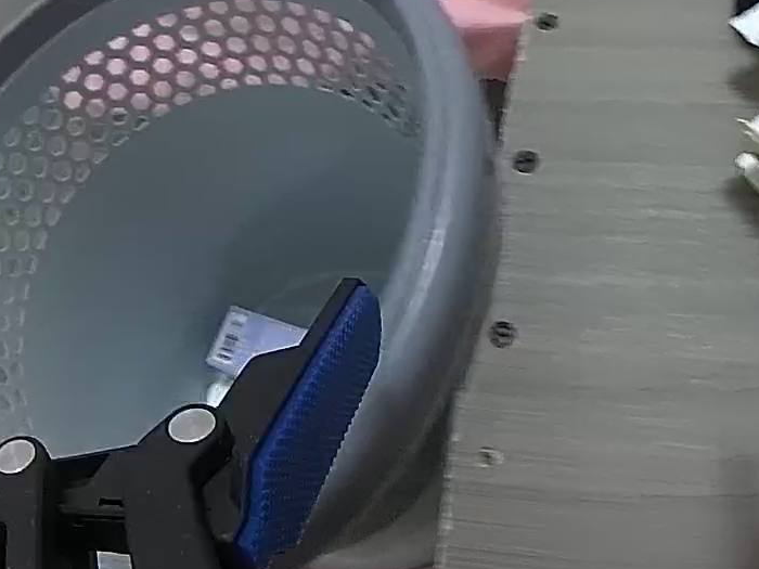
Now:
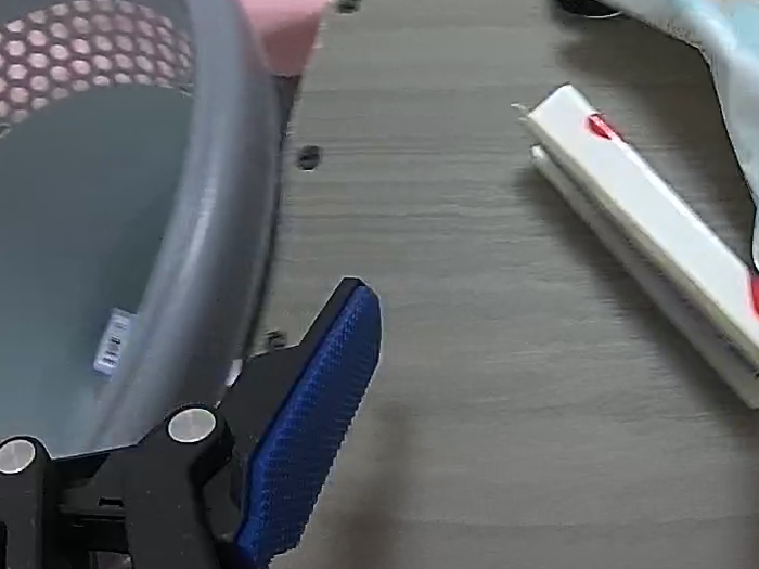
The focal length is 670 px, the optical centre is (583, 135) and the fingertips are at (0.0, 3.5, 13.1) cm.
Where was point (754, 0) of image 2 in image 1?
out of view
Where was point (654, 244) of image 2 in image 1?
out of view
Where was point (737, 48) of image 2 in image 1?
out of view
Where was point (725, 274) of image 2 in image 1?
out of view
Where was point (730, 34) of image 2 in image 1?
out of view
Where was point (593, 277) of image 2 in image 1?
out of view
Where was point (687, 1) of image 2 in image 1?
out of view
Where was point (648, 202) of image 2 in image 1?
out of view
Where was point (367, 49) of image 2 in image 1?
[567, 63]
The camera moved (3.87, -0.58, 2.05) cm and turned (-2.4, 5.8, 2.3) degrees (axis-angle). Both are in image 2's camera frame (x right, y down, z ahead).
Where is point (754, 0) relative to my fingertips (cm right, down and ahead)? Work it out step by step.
Same point in image 1: out of view, so can't triangulate
Depth ≈ 16.3 cm
Right of the camera ≈ 4.3 cm
Down from the camera ≈ -3.4 cm
From the fingertips = (right, down, depth) - fingertips = (4.3, -3.4, 16.3) - (0.0, 3.5, 13.1) = (4.3, -6.9, 3.2) cm
Would closing now pinch that exact spot? no
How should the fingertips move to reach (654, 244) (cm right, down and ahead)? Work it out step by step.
Same point in image 1: out of view, so can't triangulate
Depth ≈ 14.3 cm
Right of the camera = (x - centre x) × depth / focal length = (654 - 583) × 14.3 / 670 = 1.5 cm
Down from the camera = (y - centre y) × depth / focal length = (244 - 135) × 14.3 / 670 = 2.3 cm
From the fingertips = (right, down, depth) - fingertips = (1.5, 2.3, 14.3) - (0.0, 3.5, 13.1) = (1.5, -1.2, 1.2) cm
Would closing now pinch that exact spot? maybe
